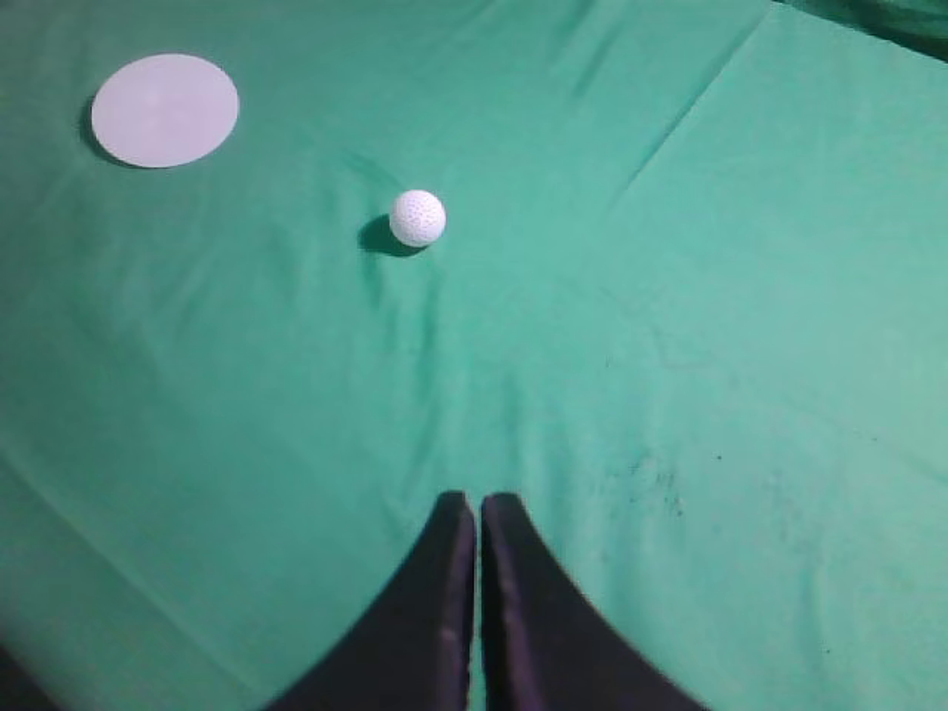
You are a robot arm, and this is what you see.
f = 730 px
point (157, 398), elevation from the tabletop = 0 centimetres.
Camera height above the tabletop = 43 centimetres.
